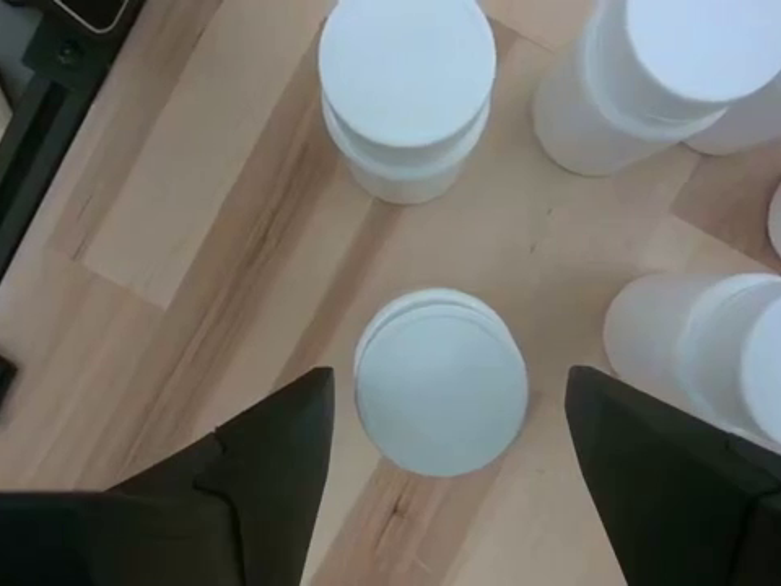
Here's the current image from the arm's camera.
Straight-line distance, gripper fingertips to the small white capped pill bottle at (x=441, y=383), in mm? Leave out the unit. 4
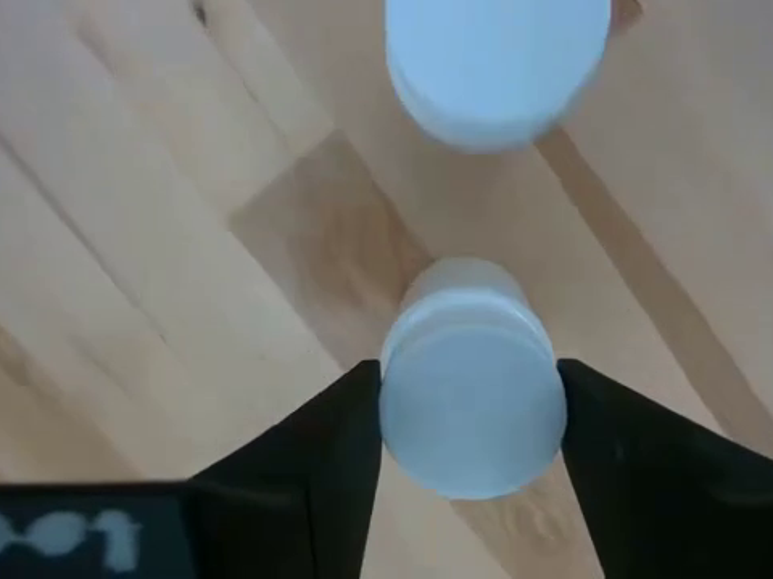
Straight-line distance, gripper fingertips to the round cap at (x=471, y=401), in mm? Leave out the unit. 14
